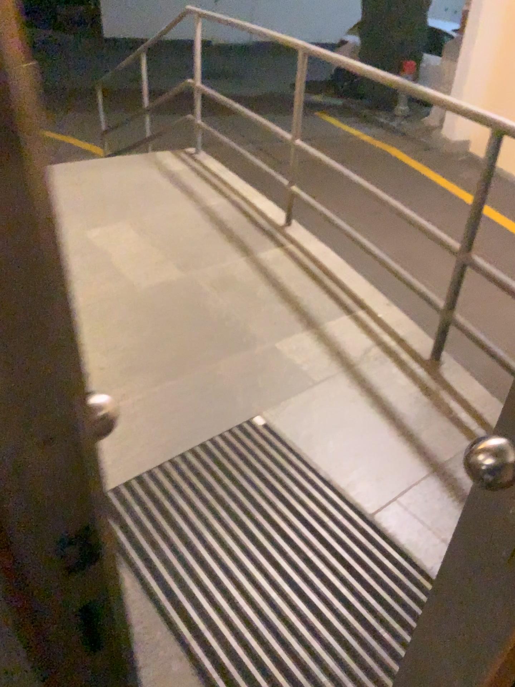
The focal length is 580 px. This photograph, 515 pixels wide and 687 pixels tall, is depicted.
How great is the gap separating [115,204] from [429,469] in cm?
248

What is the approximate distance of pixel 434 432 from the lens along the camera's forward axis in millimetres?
1987

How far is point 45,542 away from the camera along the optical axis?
382mm

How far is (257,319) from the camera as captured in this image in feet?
8.27

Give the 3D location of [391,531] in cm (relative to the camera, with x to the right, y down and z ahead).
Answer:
(39, 56, 165)

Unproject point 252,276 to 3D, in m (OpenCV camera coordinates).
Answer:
(-0.02, -0.29, 2.83)

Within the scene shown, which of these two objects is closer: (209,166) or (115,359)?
(115,359)

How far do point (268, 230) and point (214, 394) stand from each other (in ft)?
4.71

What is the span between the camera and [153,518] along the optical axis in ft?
5.39

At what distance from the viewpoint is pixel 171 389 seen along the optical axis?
211 cm

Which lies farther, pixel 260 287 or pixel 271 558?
pixel 260 287

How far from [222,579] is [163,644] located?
0.71ft

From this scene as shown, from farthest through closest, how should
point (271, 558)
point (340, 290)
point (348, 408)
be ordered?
point (340, 290) → point (348, 408) → point (271, 558)

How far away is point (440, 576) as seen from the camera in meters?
0.74

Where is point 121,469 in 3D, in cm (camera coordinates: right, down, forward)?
(-43, 42, 181)

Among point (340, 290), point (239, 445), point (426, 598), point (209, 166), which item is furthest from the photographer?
point (209, 166)

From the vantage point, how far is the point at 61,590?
1.35 feet

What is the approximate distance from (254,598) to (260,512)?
27cm

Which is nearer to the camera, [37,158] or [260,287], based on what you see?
[37,158]

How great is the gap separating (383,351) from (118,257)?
1.43m

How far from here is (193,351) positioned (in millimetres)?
2303

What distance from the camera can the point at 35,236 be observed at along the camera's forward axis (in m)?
0.27

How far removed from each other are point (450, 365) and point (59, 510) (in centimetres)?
217
